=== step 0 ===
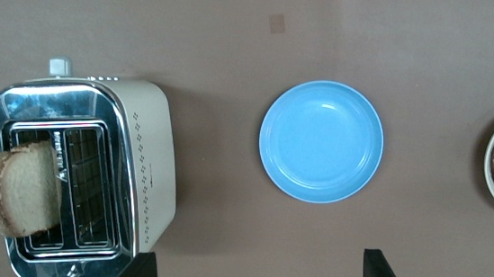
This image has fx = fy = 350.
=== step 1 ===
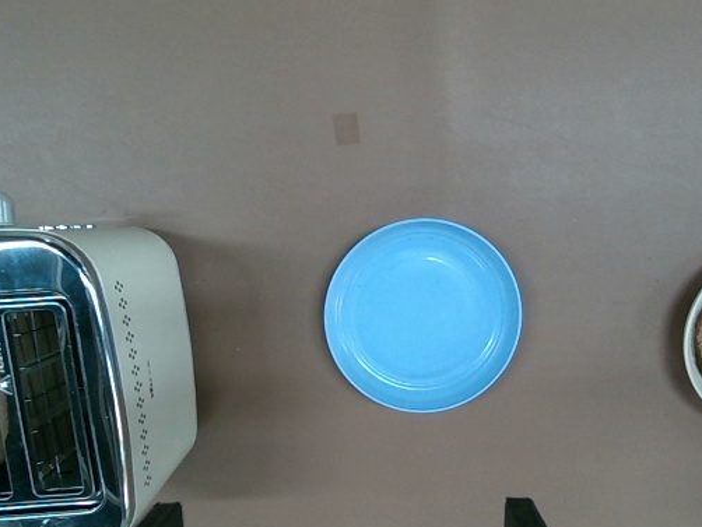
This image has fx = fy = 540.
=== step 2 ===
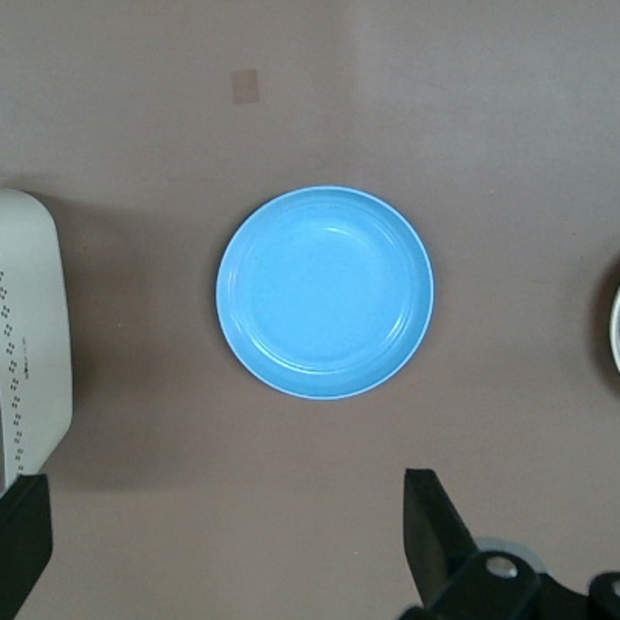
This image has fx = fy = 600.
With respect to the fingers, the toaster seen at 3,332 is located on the left.
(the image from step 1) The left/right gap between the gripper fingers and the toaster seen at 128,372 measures 18.0 centimeters left.
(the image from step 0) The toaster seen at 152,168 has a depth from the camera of 45.4 centimeters.
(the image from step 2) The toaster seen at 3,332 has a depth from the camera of 40.4 centimeters.
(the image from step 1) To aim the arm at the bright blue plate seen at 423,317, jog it 5.2 centimeters right and 1.7 centimeters up.
